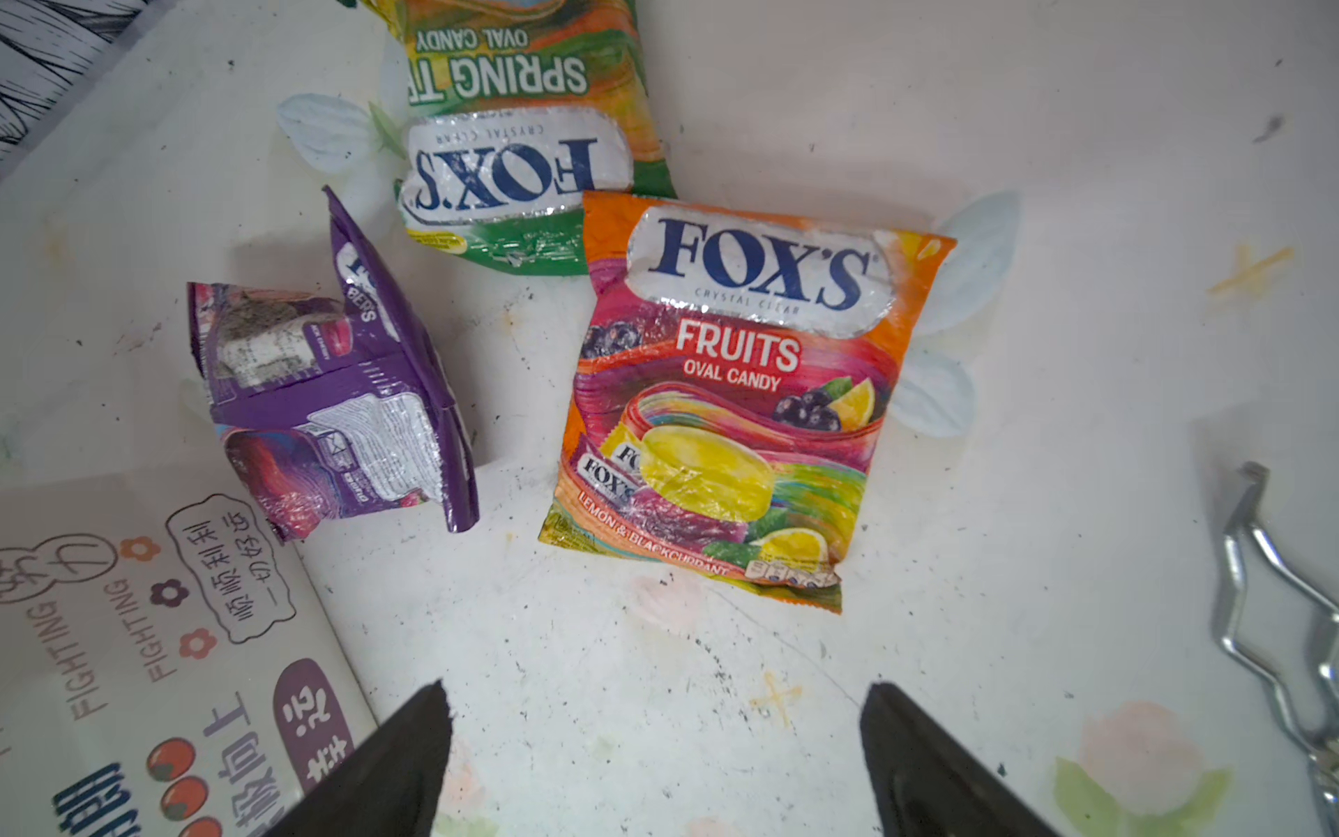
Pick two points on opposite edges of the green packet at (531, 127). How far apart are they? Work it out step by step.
Physical size ≈ 9.2 cm
Edges: (404, 148), (649, 109)
Size in pixels = √((649 - 404)² + (148 - 109)²) = 248 px
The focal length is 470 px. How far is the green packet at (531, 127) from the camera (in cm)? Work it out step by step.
Depth = focal length · physical size / size in pixels = 470 · 9.2 / 248 = 17.4 cm
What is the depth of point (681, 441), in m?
0.177
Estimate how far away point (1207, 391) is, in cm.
16.7
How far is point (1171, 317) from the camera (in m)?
0.166
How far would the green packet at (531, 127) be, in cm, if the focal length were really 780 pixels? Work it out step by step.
Depth = focal length · physical size / size in pixels = 780 · 9.2 / 248 = 28.9 cm
